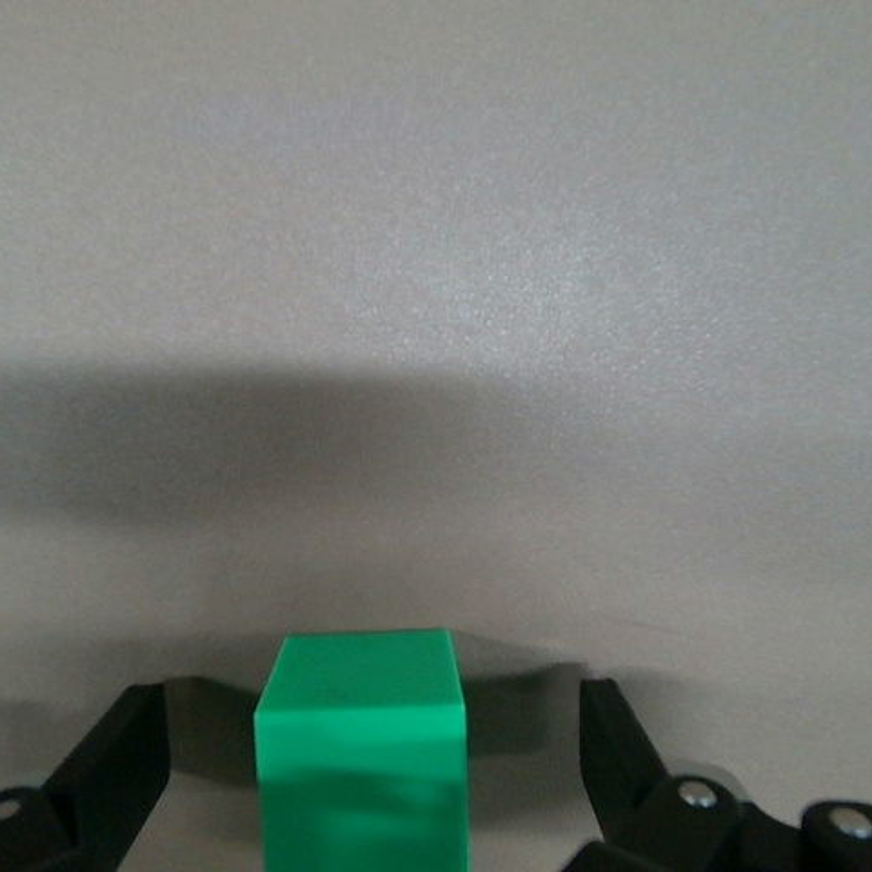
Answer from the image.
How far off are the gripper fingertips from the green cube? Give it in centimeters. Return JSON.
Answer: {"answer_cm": 5.3}
